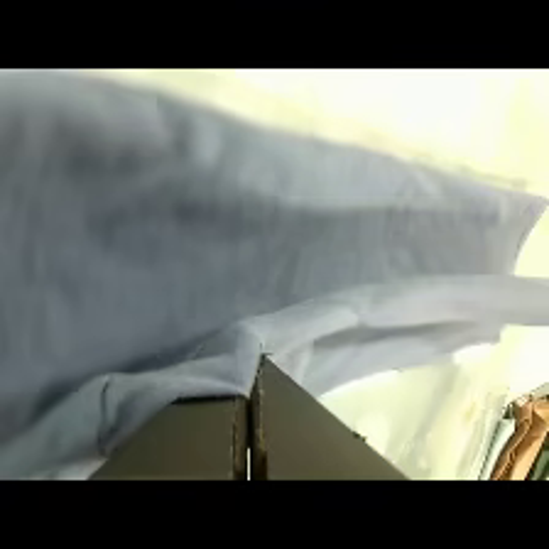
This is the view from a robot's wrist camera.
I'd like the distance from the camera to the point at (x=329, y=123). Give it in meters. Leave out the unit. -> 0.33
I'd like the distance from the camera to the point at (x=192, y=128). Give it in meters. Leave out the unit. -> 0.25
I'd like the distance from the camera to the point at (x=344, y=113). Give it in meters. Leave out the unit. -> 0.34
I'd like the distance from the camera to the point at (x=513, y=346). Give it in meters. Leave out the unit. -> 0.79
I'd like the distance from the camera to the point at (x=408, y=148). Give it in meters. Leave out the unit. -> 0.41
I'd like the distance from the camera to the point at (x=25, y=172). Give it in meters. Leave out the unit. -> 0.20
